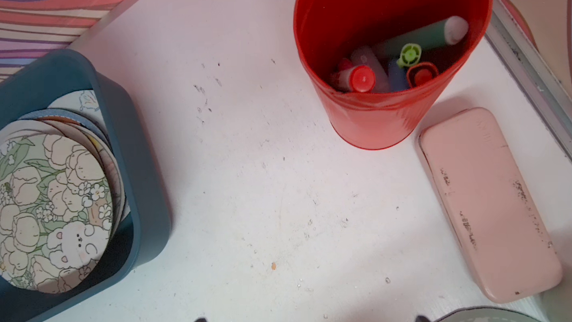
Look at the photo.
Hey, how wide's the pale pink case, in cm? Leave out the unit.
=> 7.4
please estimate depth for the pale pink case
Use cm. Leave out the unit.
=> 24.5
Next, the distance between the floral coaster @ <49, 212> and the pale pink case @ <507, 248>. Use cm. Leave out the unit.
=> 50.1
